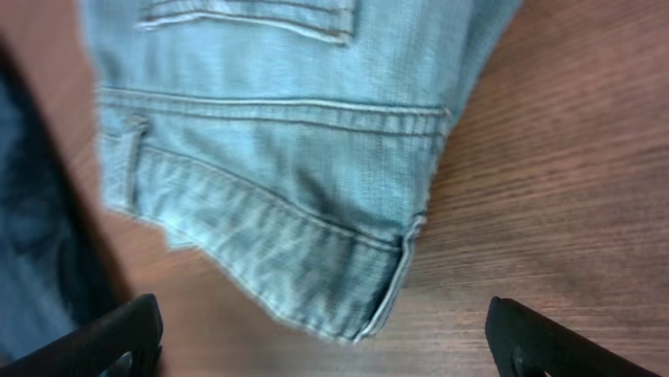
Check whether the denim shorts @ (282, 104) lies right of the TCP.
No.
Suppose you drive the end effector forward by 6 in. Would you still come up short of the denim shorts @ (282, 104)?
No.
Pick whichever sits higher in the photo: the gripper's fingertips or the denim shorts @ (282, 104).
The denim shorts @ (282, 104).
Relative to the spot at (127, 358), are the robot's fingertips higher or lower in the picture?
Higher.
